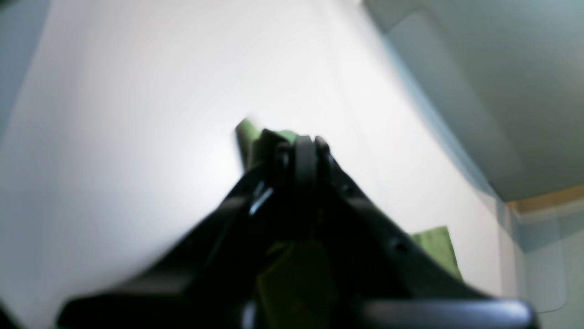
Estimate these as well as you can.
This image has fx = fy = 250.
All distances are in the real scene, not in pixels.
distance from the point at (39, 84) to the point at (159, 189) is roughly 133 millimeters
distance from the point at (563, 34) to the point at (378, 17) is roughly 402 millimeters
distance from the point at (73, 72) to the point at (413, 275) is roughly 310 millimeters
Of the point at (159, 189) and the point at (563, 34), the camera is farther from the point at (563, 34).
